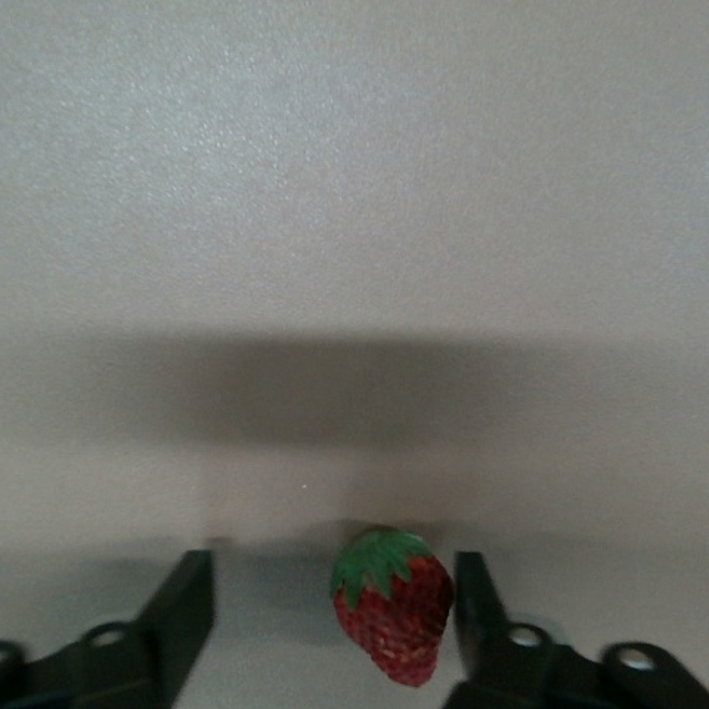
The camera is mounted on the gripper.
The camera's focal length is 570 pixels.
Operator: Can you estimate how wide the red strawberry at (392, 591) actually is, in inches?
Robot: 1.3in
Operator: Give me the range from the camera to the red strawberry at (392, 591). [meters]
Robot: 0.138m
